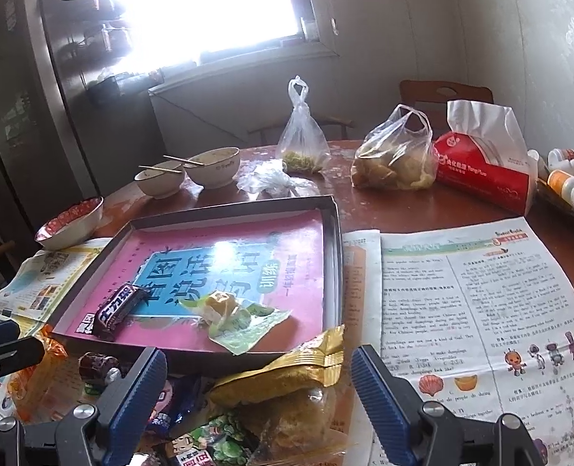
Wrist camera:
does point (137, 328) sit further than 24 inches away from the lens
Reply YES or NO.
NO

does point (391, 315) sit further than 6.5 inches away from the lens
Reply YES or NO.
YES

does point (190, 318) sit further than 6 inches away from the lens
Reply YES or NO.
YES

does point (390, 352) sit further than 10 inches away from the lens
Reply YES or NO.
NO

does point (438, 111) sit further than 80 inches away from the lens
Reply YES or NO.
NO

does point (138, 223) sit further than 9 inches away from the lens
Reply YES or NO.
YES

